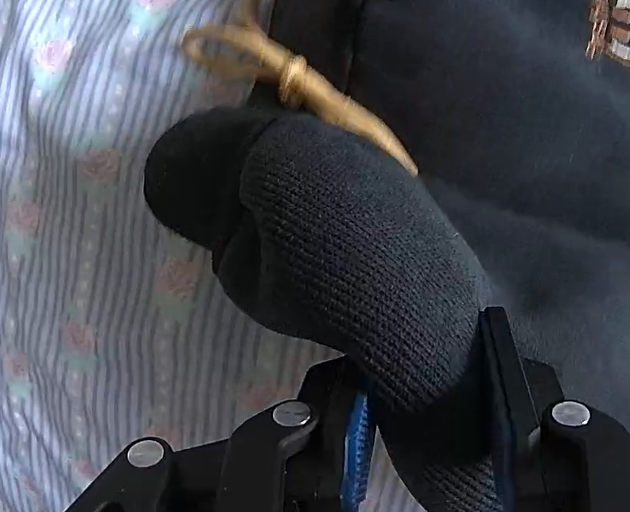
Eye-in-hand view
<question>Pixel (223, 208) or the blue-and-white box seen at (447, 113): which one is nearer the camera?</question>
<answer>Blue-and-white box not found</answer>
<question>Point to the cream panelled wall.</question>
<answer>Cream panelled wall not found</answer>
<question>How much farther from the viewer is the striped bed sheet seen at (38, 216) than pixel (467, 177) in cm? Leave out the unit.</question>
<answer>4.8</answer>
